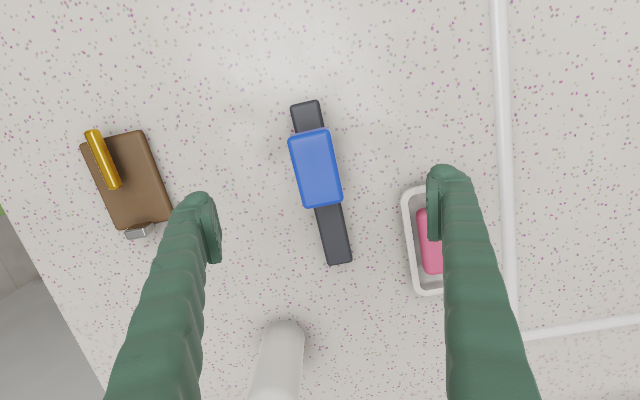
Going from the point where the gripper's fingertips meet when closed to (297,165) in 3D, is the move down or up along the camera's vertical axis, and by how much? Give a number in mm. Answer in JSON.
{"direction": "up", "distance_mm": 34}

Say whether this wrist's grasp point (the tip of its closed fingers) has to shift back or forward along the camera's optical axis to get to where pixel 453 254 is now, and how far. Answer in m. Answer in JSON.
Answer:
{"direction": "back", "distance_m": 0.110}

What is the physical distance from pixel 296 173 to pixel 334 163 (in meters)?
0.04

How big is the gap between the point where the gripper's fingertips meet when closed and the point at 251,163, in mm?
145

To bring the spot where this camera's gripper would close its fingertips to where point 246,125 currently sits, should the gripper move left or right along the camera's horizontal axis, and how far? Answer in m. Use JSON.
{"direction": "left", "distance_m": 0.075}

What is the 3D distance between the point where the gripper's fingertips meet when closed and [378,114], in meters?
0.14

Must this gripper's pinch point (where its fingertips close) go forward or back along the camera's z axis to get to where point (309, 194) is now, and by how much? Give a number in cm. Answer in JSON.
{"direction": "forward", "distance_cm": 7.6}

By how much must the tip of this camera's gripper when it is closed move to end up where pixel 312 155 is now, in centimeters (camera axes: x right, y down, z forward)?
(-0.7, -4.3, 6.4)

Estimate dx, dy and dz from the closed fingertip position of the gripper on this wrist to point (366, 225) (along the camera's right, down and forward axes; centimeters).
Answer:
(5.1, 2.5, 13.8)

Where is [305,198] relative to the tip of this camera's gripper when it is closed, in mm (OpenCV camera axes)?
(-14, -5, 77)

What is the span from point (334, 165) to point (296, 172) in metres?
0.04

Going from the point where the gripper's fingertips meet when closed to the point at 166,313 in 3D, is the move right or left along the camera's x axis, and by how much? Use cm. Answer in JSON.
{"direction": "left", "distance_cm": 5.1}

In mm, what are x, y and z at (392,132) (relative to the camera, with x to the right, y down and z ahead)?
(73, -68, 338)

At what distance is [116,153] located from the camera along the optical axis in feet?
1.12

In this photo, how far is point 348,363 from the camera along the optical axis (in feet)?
1.43

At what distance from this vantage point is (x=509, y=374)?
0.239ft

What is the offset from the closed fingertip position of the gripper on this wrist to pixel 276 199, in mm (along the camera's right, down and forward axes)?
(-48, -4, 130)

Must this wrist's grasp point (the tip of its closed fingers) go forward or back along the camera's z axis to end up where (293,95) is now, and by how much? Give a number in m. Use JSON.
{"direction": "forward", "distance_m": 0.095}

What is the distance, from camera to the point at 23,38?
0.32 metres

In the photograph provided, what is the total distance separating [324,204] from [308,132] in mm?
68
